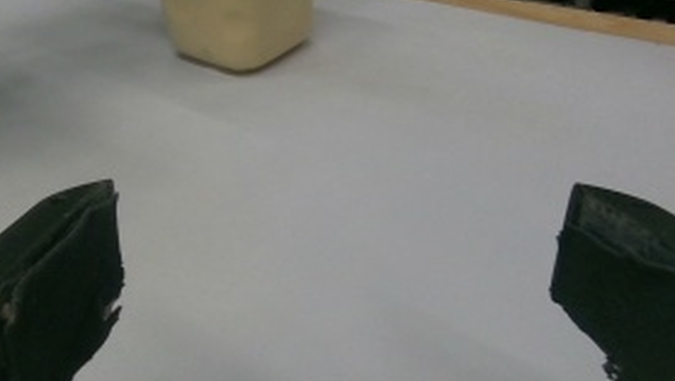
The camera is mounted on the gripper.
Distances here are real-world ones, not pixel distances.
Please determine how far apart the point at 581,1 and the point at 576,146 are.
148.8 cm
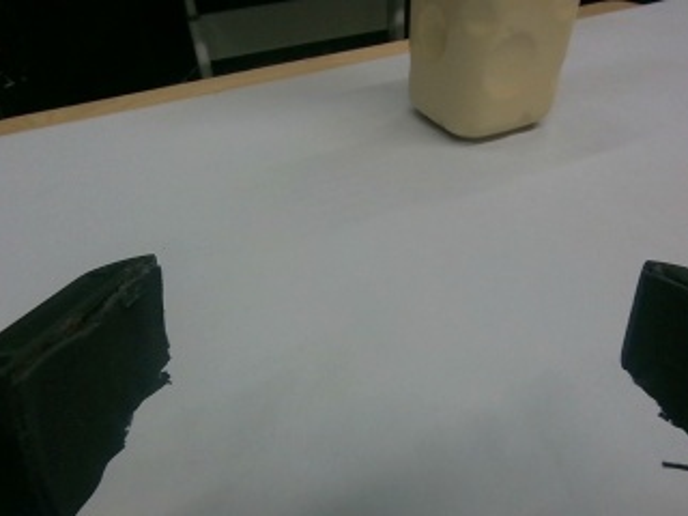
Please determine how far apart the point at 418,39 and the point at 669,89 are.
21.7 cm
